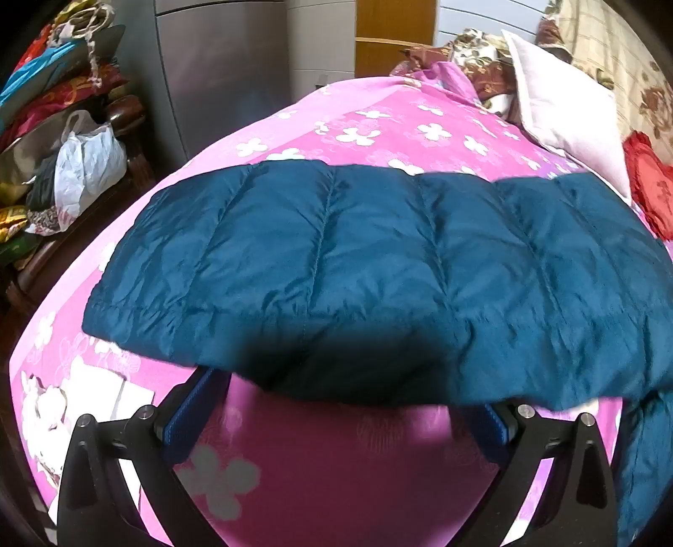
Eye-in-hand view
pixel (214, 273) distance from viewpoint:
11.1 cm
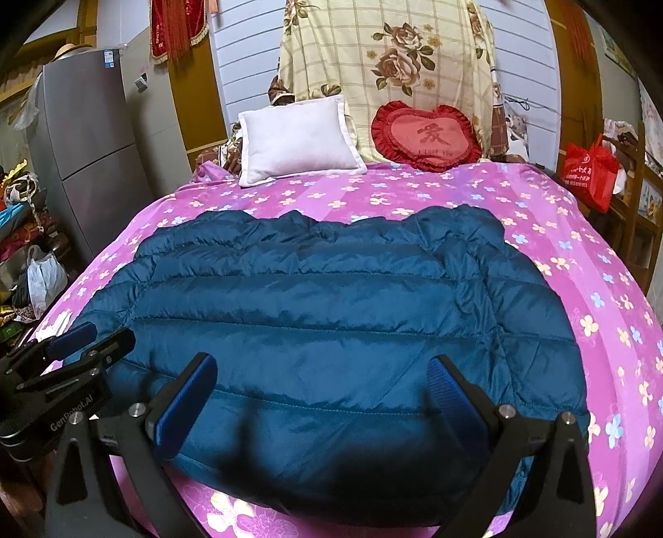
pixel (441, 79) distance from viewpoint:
71.1 cm
